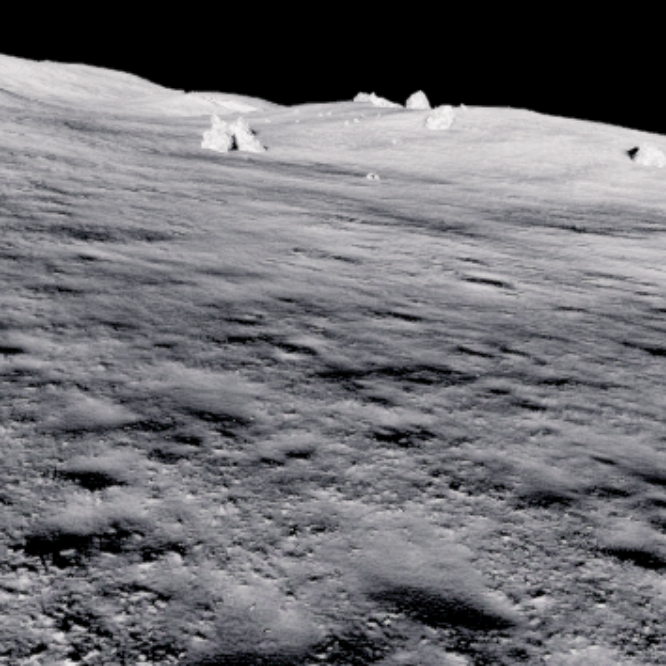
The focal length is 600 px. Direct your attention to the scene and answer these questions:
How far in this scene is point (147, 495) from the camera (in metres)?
6.67

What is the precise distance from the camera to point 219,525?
20.7ft

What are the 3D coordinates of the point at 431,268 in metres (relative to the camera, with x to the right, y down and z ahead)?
(3.26, -2.17, 19.29)

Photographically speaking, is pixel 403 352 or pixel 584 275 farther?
pixel 584 275

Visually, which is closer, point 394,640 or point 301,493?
point 394,640

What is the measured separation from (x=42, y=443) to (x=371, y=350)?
5.79 meters

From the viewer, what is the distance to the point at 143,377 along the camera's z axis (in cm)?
942

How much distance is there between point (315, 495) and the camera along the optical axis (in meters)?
6.90

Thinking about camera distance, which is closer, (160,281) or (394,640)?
(394,640)

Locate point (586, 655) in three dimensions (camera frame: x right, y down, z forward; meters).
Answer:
(2.09, 2.60, 5.08)

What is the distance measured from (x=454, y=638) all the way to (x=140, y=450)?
4138 mm

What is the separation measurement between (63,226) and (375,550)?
16.9 meters

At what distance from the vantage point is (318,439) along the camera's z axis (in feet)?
26.6

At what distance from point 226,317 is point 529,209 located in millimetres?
30253

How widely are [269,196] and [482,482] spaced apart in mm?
26099

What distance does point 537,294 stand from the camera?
17.4 metres

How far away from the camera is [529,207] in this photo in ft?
127

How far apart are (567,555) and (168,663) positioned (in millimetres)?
3859

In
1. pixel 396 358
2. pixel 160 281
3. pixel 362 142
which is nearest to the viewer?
pixel 396 358

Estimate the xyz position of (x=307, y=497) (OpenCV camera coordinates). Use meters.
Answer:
(-0.24, 1.75, 6.85)

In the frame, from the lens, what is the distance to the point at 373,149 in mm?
61666

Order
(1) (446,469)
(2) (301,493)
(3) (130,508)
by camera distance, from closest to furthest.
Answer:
(3) (130,508) < (2) (301,493) < (1) (446,469)

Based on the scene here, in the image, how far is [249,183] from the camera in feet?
118
